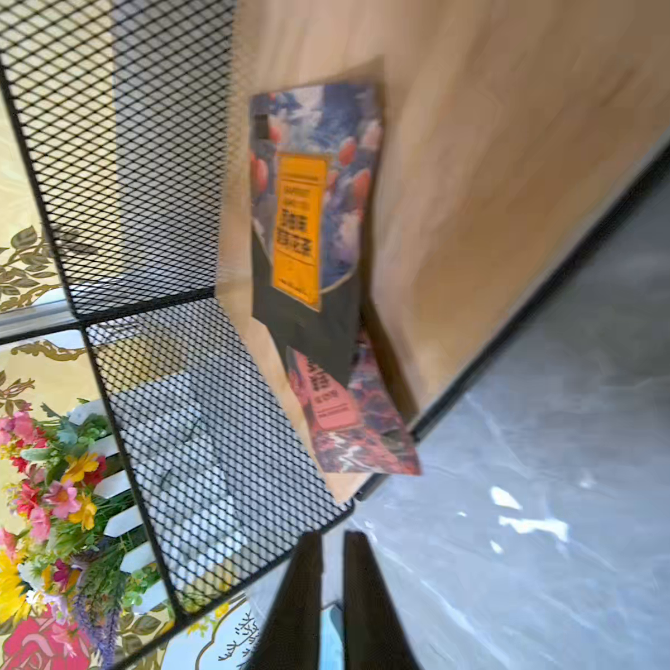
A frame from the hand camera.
**Need depth of the red sachet at (356,441) from the camera. Give it in m.**
0.163 m

**From this vantage point, how far off is the dark sachet at (310,221) (m)?**
0.139 m

**Do we move right or left to line up with the red sachet at (356,441)?**
Right

**In the left-right direction, how far is the dark sachet at (310,221) from the fingers (m)?**
Left 0.005 m

